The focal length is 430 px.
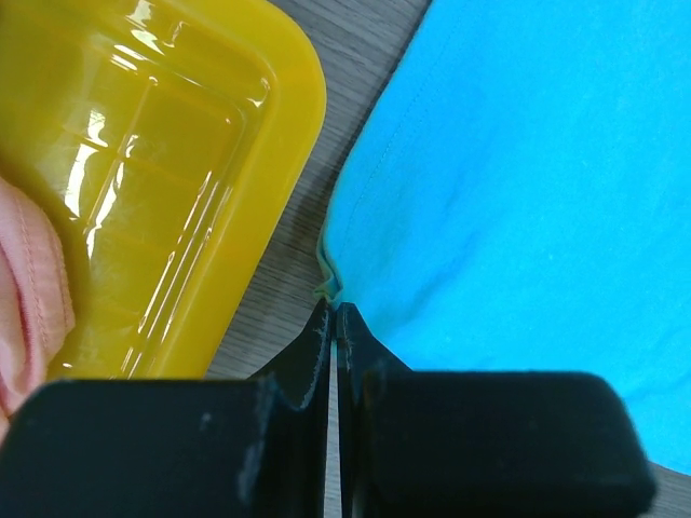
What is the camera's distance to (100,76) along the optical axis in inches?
5.19

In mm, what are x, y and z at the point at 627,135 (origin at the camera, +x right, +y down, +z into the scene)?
(118, -53, 176)

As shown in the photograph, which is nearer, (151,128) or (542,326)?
(151,128)

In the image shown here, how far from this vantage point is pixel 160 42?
133mm

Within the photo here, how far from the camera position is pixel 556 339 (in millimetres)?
191

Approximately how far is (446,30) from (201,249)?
4.61 inches

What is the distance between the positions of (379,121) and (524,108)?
59 millimetres

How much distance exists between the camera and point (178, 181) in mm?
144

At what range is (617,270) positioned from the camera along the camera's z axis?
0.19 meters

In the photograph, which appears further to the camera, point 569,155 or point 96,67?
point 569,155

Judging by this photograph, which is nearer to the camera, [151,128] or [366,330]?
[366,330]

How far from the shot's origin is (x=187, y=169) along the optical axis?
0.14 metres

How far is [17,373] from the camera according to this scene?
12.9cm

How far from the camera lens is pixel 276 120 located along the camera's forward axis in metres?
0.14

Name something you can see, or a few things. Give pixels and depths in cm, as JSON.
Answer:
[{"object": "pink shirt", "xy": [32, 292], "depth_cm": 12.7}, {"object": "turquoise t-shirt", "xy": [518, 194], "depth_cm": 17.1}, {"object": "yellow tray", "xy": [271, 130], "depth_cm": 14.1}]

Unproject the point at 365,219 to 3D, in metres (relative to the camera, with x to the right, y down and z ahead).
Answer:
(0.007, -0.016, 0.160)

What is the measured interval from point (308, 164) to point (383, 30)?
5.4cm
